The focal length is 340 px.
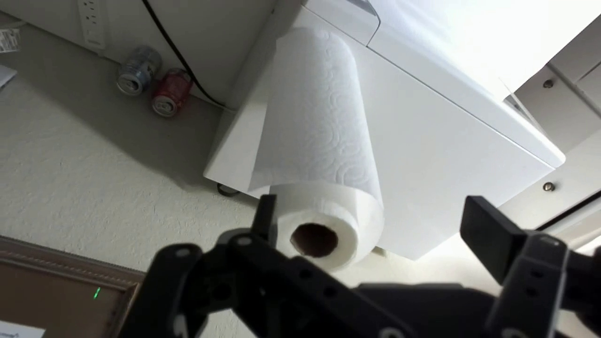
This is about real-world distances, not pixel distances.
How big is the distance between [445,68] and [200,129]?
0.542 meters

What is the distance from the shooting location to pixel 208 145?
0.781 meters

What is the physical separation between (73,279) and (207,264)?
1.580ft

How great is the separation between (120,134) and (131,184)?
12.6 cm

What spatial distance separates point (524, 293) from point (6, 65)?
2.869 ft

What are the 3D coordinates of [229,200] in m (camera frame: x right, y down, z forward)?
(-0.152, 0.062, 0.715)

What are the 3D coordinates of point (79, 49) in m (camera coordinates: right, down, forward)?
(-0.500, -0.271, 0.770)

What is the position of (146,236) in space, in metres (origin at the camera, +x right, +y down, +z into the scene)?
(-0.264, 0.111, 0.581)

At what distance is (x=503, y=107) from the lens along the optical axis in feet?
1.749

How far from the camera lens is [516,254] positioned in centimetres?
12.2

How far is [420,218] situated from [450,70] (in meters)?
0.327

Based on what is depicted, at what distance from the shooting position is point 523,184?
636 mm

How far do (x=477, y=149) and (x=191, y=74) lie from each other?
2.087 ft

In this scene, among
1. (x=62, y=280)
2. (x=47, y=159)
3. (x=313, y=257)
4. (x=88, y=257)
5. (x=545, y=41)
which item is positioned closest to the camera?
(x=313, y=257)

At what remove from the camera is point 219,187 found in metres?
0.712

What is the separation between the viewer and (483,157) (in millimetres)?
595

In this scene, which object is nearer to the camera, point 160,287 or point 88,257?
point 160,287

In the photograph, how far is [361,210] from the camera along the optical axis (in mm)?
272

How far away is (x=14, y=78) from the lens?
25.47 inches

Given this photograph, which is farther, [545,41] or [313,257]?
[545,41]

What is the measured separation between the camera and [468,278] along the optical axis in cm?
92.9

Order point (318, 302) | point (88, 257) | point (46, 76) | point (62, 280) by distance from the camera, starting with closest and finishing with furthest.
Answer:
point (318, 302) < point (62, 280) < point (88, 257) < point (46, 76)

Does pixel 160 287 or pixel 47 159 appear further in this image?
pixel 47 159
